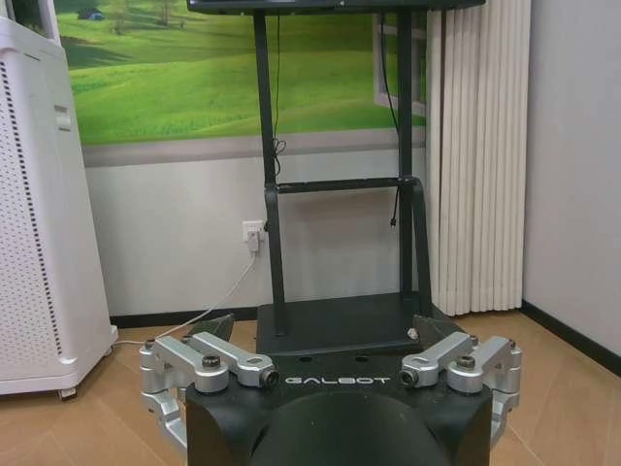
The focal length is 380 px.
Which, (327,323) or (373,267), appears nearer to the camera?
(327,323)

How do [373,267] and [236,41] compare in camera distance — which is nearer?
[236,41]

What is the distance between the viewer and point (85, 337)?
119.8cm

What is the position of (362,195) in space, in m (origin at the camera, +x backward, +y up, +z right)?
(-1.571, 0.165, 0.234)

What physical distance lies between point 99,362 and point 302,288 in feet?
2.688

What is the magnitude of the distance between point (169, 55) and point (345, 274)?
3.671ft

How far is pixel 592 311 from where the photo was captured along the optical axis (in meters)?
1.250

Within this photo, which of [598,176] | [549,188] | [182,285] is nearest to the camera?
[598,176]

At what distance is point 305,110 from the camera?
4.933ft

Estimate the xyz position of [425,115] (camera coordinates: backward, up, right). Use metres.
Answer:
(-1.524, 0.486, 0.483)

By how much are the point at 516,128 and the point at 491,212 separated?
0.323 meters

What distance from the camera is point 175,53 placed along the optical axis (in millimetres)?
1433

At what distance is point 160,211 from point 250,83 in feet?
2.063

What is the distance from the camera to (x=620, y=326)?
115.4cm

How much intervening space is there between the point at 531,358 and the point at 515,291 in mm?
369

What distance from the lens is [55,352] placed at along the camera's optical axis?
1.094 meters

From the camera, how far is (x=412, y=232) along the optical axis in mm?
1534

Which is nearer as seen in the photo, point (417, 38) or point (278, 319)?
point (278, 319)

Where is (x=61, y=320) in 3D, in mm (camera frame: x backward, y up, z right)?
(-1088, -247, -705)

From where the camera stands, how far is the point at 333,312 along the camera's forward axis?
149.1cm

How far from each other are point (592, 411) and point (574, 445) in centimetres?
17.1

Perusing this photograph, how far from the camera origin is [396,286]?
1.679 meters

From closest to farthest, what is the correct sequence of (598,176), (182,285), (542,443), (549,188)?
1. (542,443)
2. (598,176)
3. (549,188)
4. (182,285)
